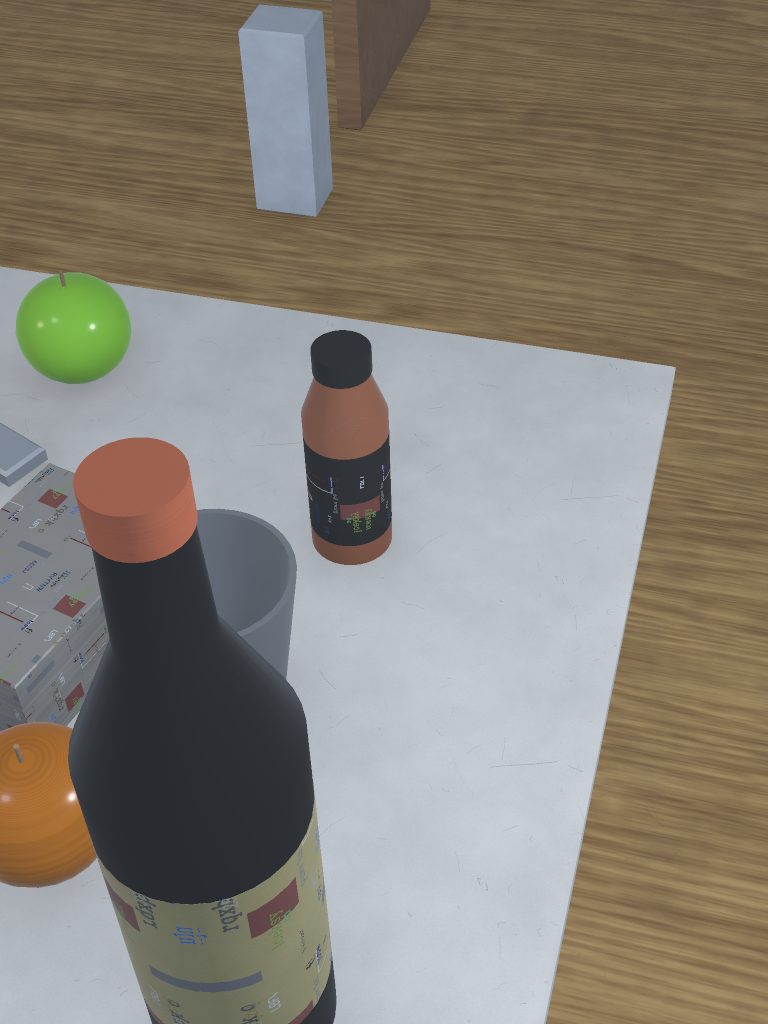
- Which is farther away in this picture, the bottle at pixel (347, 451) or pixel (119, 140)?
- Pixel (119, 140), by depth.
- Which is farther away in this picture, pixel (326, 784) or pixel (717, 131)?
- Pixel (717, 131), by depth.
- Which is farther away in this picture, pixel (254, 722) or pixel (265, 76)?
- Pixel (265, 76), by depth.
- Which is farther away in this picture, pixel (67, 567) or pixel (6, 260)?
- Pixel (6, 260), by depth.
